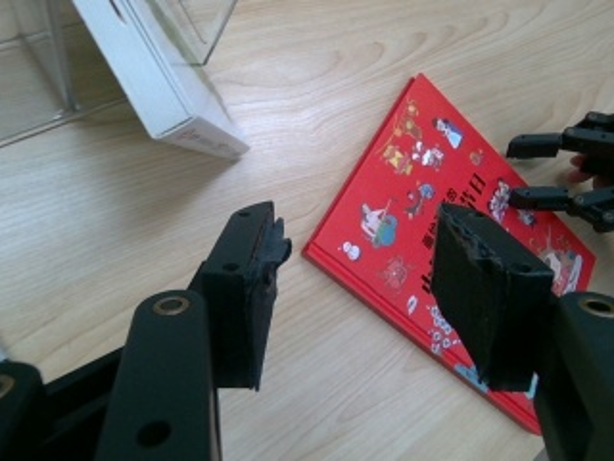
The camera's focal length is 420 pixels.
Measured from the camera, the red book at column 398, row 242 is 11 inches away.
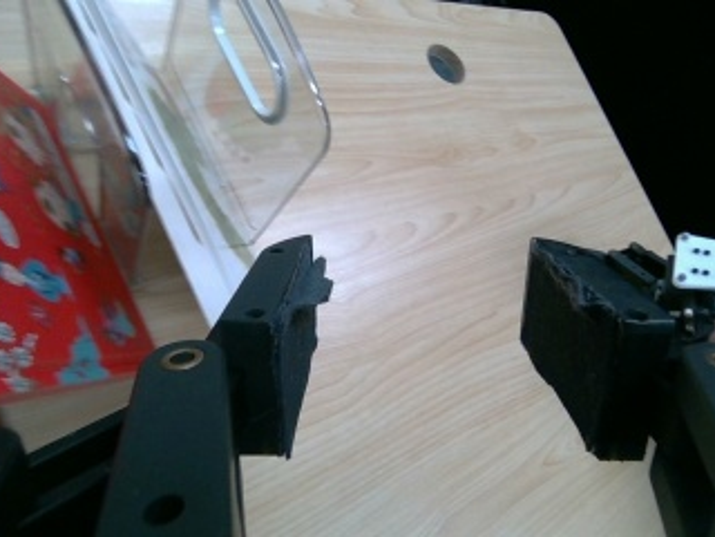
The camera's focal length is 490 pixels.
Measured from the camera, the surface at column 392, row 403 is 14 inches away.
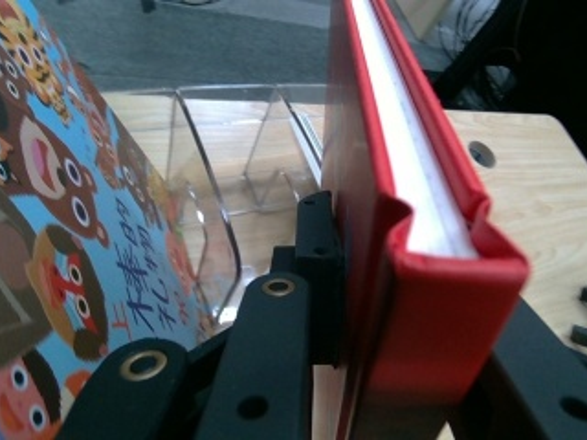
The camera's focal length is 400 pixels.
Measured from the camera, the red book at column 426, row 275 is 2 inches away.
